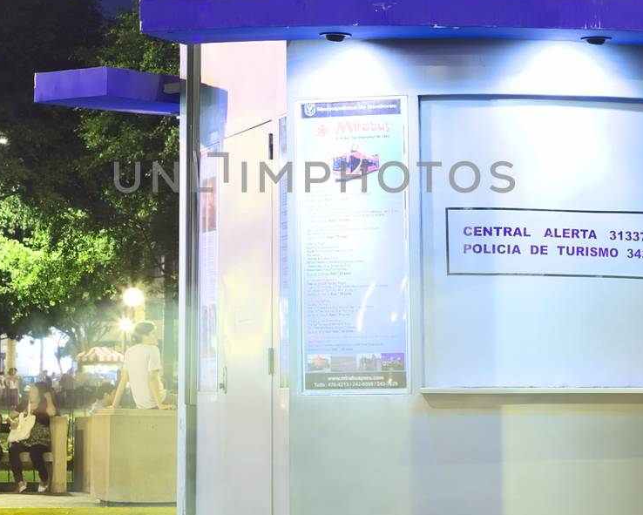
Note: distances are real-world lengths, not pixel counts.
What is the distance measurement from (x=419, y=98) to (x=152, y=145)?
32.8m

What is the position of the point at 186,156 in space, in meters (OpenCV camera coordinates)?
(-0.84, -0.63, 11.45)

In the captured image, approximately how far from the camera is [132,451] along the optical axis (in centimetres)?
2072

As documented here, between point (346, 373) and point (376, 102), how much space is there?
1460 millimetres

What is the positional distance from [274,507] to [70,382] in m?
41.4

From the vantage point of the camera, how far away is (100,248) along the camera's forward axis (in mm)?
48196

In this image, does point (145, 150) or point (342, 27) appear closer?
point (342, 27)

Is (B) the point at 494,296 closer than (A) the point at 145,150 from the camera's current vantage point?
Yes

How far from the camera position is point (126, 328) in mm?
69970

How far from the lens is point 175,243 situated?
145ft

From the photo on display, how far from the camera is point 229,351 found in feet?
35.4

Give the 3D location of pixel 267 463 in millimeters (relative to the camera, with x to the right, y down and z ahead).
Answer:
(-300, 1129, 10179)

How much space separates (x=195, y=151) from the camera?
11.4 meters

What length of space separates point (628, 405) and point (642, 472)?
365mm

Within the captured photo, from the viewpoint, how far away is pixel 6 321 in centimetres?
7594

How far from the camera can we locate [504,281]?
9881 millimetres

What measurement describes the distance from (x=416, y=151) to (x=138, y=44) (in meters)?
32.6

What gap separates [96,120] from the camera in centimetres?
4268

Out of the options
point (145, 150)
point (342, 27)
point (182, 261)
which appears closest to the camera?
point (342, 27)

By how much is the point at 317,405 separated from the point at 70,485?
14.4 metres

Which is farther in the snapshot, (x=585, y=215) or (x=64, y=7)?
(x=64, y=7)

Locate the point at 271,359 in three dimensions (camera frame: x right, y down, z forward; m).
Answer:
(-0.28, 0.56, 10.19)

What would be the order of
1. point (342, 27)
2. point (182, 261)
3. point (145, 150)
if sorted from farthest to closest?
1. point (145, 150)
2. point (182, 261)
3. point (342, 27)
